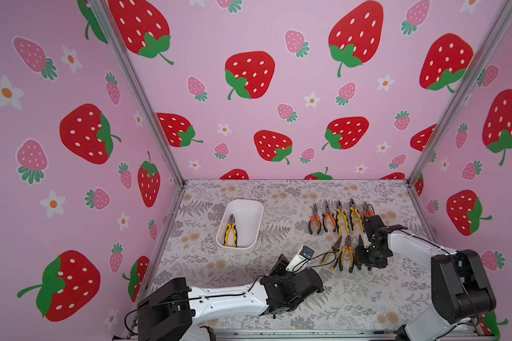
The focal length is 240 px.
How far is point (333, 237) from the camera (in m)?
1.034
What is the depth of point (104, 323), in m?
0.756
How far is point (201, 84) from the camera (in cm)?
90.6
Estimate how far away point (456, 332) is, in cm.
81.4
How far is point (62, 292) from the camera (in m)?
0.603
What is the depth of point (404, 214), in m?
1.109
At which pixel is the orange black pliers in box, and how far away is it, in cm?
(324, 216), 108.8 cm
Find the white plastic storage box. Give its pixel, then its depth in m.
(248, 214), 1.091 m
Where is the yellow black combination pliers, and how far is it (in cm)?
(231, 225), 104.5 cm
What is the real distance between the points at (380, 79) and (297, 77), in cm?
30.6
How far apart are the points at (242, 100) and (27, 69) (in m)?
0.595
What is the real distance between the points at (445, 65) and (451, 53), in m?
0.037
